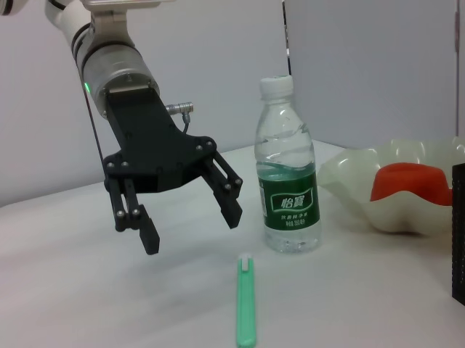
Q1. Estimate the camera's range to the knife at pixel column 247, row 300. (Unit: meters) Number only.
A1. 0.372

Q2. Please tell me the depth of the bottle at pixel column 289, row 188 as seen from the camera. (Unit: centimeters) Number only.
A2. 42.8

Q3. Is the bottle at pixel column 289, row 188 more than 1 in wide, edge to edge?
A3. yes

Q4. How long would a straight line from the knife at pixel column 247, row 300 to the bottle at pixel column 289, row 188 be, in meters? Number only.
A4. 0.116

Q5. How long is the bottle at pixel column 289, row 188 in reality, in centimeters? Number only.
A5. 17.7

